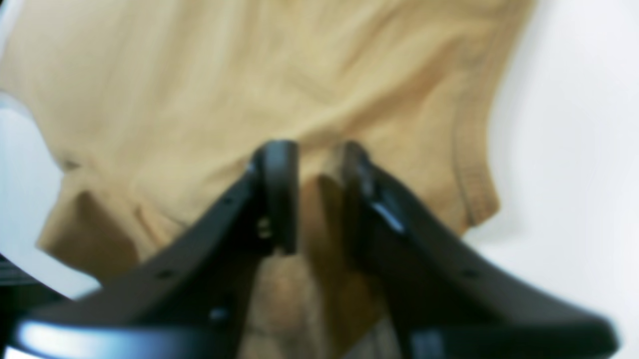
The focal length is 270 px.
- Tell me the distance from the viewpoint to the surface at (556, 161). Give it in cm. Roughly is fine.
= 10
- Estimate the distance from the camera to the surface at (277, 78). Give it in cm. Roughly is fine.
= 14
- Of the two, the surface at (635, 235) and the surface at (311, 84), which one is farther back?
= surface at (311, 84)
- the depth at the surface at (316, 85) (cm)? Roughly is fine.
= 13
